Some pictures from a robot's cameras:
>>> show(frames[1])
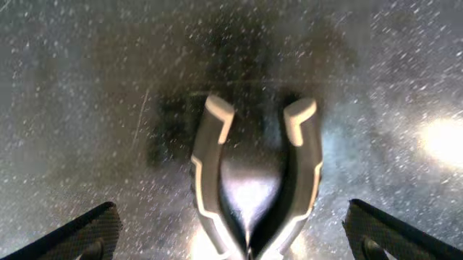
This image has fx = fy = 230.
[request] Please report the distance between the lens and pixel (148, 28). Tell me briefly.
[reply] That's 3.7in.
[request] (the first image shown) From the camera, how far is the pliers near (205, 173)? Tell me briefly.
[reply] Somewhere near 4.0in.
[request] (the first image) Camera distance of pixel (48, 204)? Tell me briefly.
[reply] The depth is 4.7in.
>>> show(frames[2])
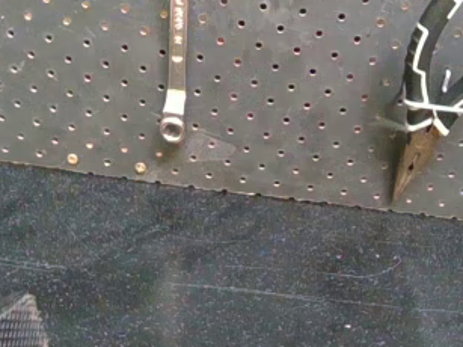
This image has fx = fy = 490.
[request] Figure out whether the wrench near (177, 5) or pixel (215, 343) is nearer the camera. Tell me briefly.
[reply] Pixel (215, 343), by the look of it.
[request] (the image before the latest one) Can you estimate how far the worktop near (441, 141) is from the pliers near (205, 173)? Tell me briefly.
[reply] 4.4in or so.
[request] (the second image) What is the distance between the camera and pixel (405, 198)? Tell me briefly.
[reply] Roughly 15.0in from the viewpoint.
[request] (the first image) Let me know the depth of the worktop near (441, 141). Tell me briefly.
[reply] 4.3in, roughly.
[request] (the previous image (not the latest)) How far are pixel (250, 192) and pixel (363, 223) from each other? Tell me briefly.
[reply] I'd say 2.0in.
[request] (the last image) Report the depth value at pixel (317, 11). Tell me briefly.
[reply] Somewhere near 12.4in.
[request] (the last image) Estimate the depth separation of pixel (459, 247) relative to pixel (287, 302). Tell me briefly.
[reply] 2.2in.
